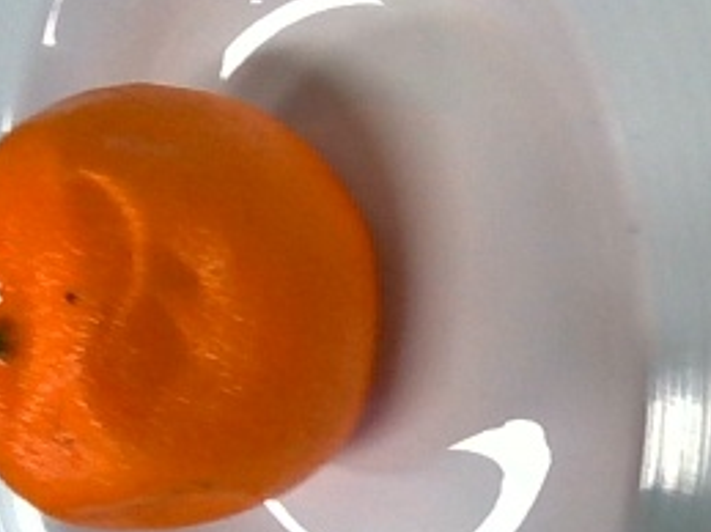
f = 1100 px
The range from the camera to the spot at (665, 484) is 126 millimetres.
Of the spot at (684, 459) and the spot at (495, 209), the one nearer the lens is the spot at (684, 459).
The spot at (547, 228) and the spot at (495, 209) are 11 millimetres apart.
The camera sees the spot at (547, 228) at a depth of 165 millimetres.
